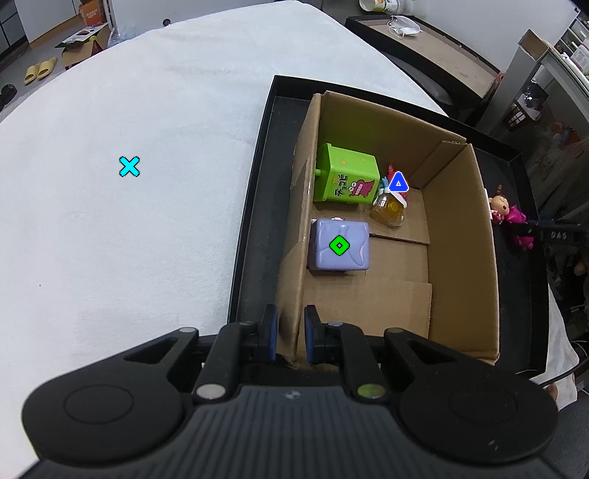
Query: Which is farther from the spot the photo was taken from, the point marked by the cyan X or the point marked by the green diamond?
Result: point marked by the cyan X
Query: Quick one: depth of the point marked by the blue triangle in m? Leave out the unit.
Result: 0.252
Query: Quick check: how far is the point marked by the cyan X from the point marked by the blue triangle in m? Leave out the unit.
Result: 0.290
